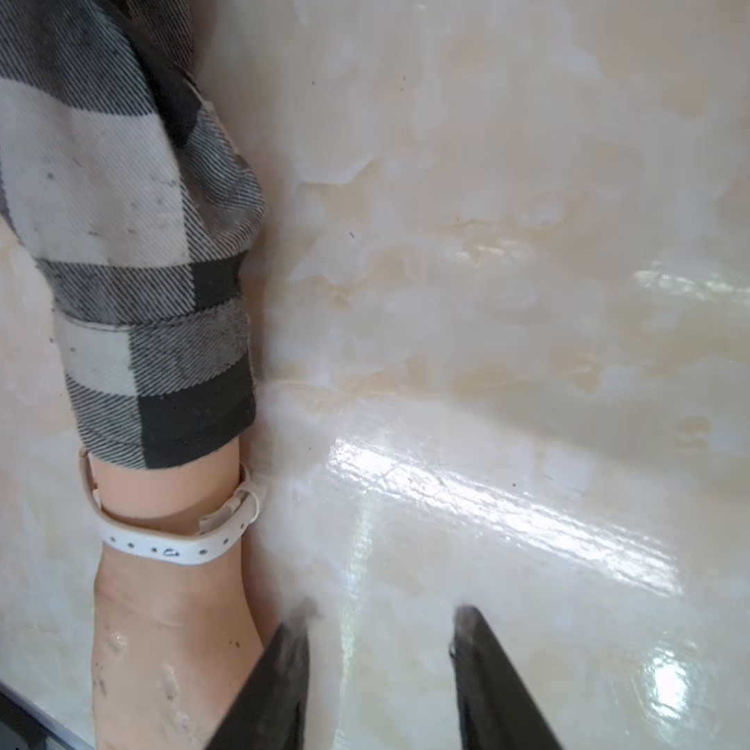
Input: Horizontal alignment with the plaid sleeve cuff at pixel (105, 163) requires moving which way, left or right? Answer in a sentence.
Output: In this image, the plaid sleeve cuff at pixel (105, 163) sits on the gripper's left.
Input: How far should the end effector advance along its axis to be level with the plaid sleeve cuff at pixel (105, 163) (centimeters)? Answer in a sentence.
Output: Counting only the direction the gripper points, the plaid sleeve cuff at pixel (105, 163) is ahead of the jaw tips by 5.4 centimeters.
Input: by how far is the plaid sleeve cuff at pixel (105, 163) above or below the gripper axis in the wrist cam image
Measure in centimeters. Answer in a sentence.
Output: The up/down move of the end effector in its own frame that lines it up with the plaid sleeve cuff at pixel (105, 163) is 8.1 centimeters up.
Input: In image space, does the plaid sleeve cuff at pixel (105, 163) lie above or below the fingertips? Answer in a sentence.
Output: The plaid sleeve cuff at pixel (105, 163) appears above the fingertips in the photo.
